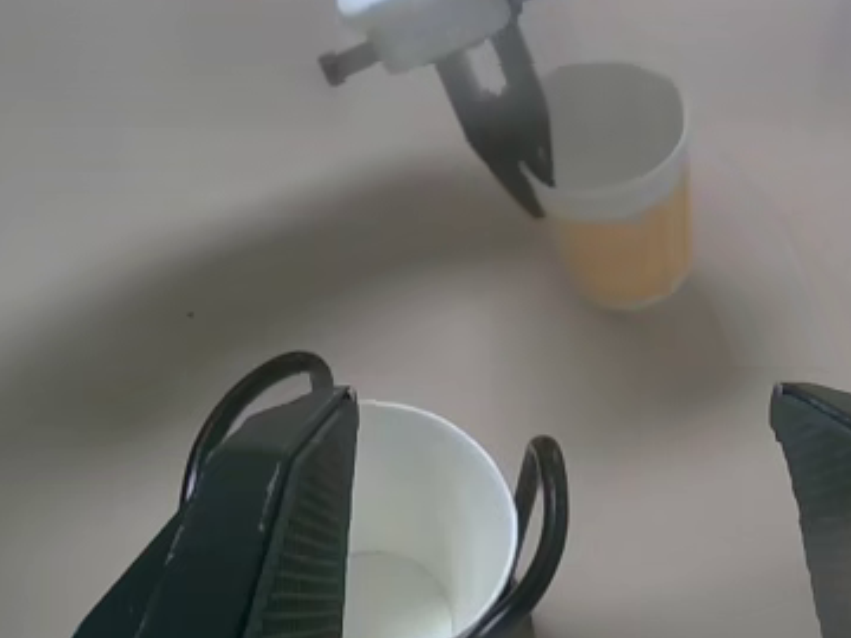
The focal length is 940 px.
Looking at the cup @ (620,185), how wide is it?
Roughly 0.057 metres.
